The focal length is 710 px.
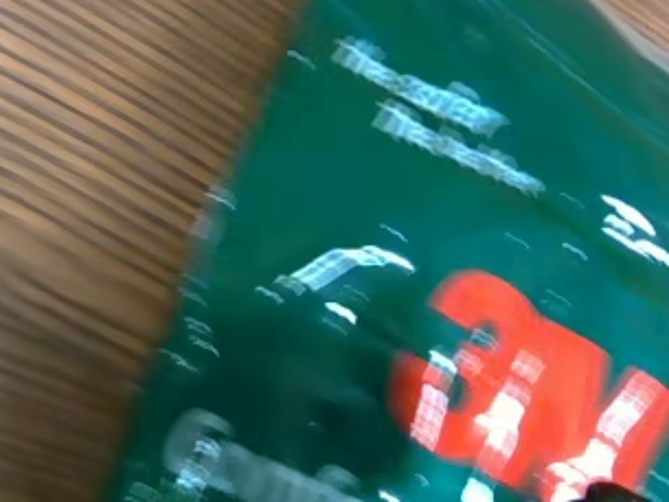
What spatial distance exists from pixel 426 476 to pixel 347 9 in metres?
0.08

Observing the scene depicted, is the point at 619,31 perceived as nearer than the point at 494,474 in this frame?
No

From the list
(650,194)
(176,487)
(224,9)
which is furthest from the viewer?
(650,194)

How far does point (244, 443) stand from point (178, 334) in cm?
1.9

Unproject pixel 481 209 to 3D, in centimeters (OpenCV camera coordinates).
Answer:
(2.4, -0.7, 12.5)

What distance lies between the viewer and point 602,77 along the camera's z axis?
0.14 metres

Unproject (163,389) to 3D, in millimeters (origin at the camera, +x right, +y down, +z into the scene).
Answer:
(-26, 21, 105)

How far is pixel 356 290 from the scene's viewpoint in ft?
0.37

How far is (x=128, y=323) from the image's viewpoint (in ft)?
0.36

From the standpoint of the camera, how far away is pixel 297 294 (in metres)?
0.11

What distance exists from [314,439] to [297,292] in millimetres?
23

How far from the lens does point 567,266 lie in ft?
0.43

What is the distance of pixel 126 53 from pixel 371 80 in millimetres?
41

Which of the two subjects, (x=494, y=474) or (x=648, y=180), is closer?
(x=494, y=474)

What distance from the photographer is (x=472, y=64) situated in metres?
0.13

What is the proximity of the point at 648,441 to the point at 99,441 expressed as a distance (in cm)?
9.8

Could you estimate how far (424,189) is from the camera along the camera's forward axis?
0.397 ft

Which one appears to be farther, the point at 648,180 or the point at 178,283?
the point at 648,180

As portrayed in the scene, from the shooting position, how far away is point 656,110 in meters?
0.15

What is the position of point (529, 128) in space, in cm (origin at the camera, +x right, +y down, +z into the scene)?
(3.4, -2.2, 13.2)

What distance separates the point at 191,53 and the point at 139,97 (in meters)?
0.01

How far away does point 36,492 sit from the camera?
102 mm

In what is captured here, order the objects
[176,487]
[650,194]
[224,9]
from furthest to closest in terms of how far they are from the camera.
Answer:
[650,194] > [224,9] > [176,487]
